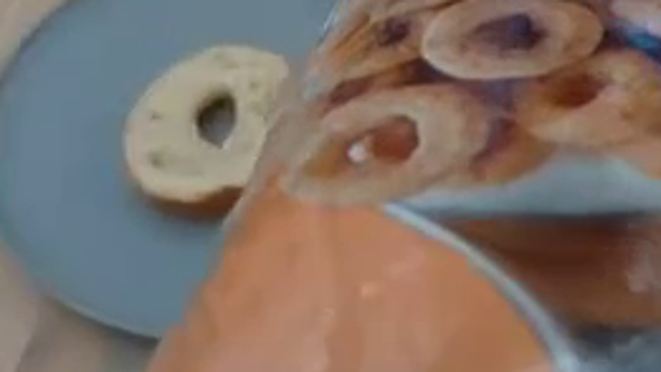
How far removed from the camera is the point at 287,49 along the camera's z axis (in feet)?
1.716

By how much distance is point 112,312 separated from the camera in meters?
0.437

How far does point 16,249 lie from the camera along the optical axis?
0.457m

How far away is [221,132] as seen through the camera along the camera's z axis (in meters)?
0.490

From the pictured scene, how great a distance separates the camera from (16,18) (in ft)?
1.845

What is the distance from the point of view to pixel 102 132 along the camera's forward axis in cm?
50.2

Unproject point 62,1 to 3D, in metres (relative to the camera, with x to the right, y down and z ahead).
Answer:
(-0.158, -0.110, 0.567)

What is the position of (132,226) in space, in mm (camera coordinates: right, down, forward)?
(-101, 23, 468)

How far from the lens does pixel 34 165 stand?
0.492 metres

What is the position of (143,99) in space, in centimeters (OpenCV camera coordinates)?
(-9.9, -4.5, 49.4)

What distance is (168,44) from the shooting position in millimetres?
532

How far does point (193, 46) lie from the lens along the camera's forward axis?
531mm
